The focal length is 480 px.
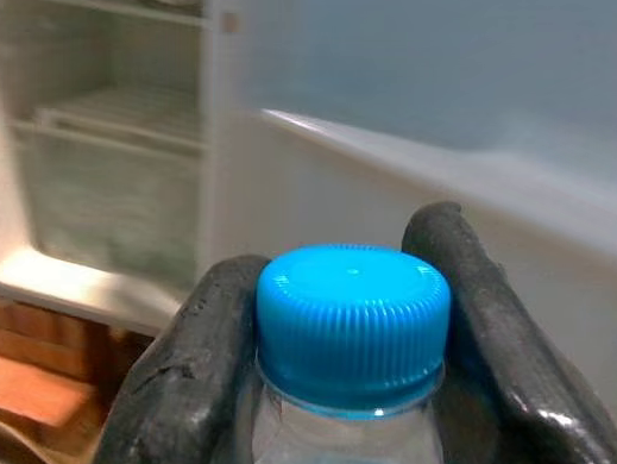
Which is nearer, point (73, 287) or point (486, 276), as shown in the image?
point (486, 276)

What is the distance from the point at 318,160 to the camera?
0.349 meters

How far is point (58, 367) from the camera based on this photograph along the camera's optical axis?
781mm

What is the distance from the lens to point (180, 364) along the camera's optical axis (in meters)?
0.061

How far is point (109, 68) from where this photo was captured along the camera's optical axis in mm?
857

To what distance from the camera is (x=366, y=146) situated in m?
0.323

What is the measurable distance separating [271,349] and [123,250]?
724mm

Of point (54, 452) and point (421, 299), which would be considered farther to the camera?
point (54, 452)

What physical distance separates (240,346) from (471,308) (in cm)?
3.3

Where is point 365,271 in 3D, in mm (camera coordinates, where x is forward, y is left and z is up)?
(76, -9, -6)

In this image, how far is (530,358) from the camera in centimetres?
6.0

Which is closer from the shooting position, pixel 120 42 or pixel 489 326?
pixel 489 326

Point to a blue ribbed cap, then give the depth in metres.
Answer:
(352, 319), 0.065 metres

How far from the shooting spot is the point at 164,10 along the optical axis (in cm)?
57.5

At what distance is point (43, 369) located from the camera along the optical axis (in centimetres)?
79.1

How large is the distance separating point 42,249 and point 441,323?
0.825 meters

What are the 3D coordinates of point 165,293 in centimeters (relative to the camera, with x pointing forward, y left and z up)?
(73.3, 21.9, -9.4)

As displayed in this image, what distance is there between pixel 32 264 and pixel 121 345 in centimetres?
19.9
